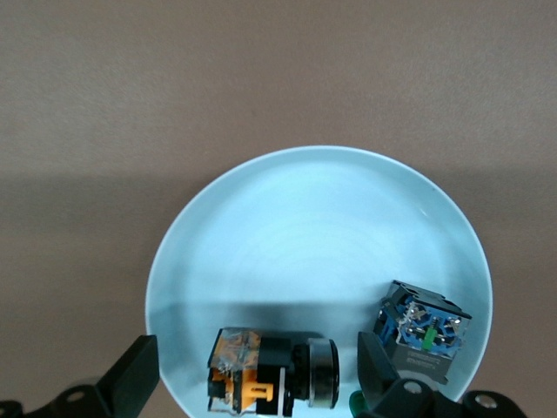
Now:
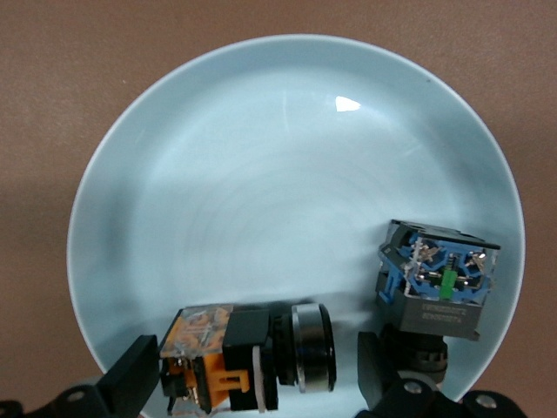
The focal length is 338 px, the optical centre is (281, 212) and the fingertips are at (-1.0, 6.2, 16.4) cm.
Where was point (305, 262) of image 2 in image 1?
[322, 304]
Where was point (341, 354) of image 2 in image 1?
[343, 380]
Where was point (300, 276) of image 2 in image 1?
[317, 314]
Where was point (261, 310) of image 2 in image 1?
[285, 338]
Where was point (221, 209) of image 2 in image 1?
[263, 257]
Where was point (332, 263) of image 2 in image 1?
[343, 307]
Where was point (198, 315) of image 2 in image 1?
[235, 336]
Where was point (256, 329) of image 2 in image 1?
[283, 354]
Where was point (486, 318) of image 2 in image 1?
[455, 368]
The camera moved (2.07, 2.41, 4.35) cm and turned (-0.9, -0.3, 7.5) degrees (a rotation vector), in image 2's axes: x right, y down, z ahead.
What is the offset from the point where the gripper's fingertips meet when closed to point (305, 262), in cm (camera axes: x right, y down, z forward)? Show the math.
In image 1: (322, 304)
Lens distortion: small
With the camera's turn undone = (322, 304) rotated by (0.9, 0.3, -7.5) degrees = (335, 292)
Shift in x = 335 - 305 = 30 px
Pixels from centre = 335 - 281 = 54 px
Depth = (focal length * move right - pixels from centre * move ahead) / shift = (338 * 2.07 - 54 * 4.35) / 30 = (699.66 - 234.9) / 30 = 464.76 / 30 = 15.5 cm
Right of the camera = (x - centre x) * depth / focal length = (305 - 281) * 15.5 / 338 = 1.1 cm
Down from the camera = (y - centre y) * depth / focal length = (262 - 212) * 15.5 / 338 = 2.3 cm
Offset = (right, down, depth) - fingertips = (1.1, 2.3, 15.5) - (-1.0, 6.2, 16.4) = (2.1, -3.9, -0.9) cm
Would the fingertips close on that exact spot? no
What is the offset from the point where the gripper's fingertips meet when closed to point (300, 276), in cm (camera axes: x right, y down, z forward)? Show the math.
In image 1: (317, 314)
Lens distortion: small
With the camera's turn undone = (317, 314) rotated by (0.9, 0.3, -7.5) degrees = (331, 303)
Shift in x = 331 - 300 = 31 px
Pixels from centre = 331 - 281 = 50 px
Depth = (focal length * move right - pixels from centre * move ahead) / shift = (338 * 2.07 - 50 * 4.35) / 31 = (699.66 - 217.5) / 31 = 482.16 / 31 = 15.6 cm
Right of the camera = (x - centre x) * depth / focal length = (300 - 281) * 15.6 / 338 = 0.9 cm
Down from the camera = (y - centre y) * depth / focal length = (276 - 212) * 15.6 / 338 = 3.0 cm
Offset = (right, down, depth) - fingertips = (0.9, 3.0, 15.6) - (-1.0, 6.2, 16.4) = (1.9, -3.2, -0.8) cm
Would the fingertips close on that exact spot? no
